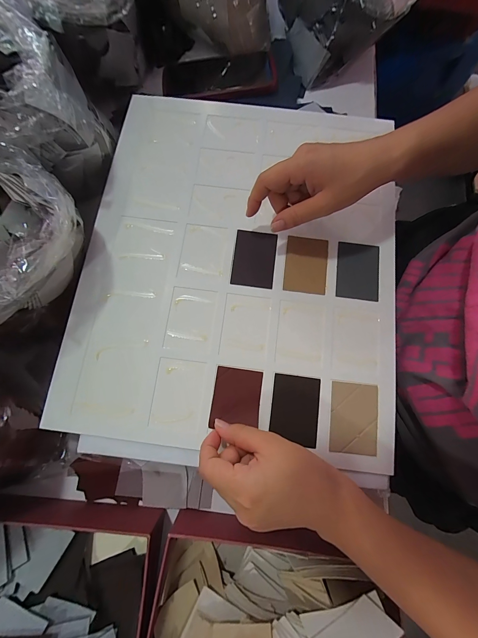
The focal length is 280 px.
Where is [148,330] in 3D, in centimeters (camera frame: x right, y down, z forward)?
(-9.8, 1.3, 30.1)

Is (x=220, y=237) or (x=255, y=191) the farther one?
(x=220, y=237)

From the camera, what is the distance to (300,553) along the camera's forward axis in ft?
0.814

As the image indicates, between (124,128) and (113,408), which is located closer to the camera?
(113,408)

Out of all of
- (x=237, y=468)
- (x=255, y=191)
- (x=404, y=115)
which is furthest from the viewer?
(x=404, y=115)

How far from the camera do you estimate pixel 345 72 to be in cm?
43.4

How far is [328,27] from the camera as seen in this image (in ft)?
1.278

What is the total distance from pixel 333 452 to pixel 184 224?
0.297 m

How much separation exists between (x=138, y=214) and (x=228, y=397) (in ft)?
0.785

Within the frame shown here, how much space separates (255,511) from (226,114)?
0.449 metres

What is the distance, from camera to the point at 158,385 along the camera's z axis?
28.9cm

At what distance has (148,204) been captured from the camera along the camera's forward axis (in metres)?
0.337

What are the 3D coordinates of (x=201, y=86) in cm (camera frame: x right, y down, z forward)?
(-6.4, -39.9, 47.7)

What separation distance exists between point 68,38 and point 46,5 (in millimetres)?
29

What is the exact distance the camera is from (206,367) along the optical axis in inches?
11.45

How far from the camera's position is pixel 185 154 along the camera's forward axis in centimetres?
35.4

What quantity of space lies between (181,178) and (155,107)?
0.123 metres

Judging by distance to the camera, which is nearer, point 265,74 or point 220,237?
point 220,237

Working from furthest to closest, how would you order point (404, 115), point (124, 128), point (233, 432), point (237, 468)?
point (404, 115)
point (124, 128)
point (233, 432)
point (237, 468)

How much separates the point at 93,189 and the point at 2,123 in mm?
129

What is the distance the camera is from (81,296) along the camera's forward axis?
1.020 feet

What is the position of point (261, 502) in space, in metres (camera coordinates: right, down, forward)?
(0.016, 0.134, 0.203)

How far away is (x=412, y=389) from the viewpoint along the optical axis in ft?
1.024
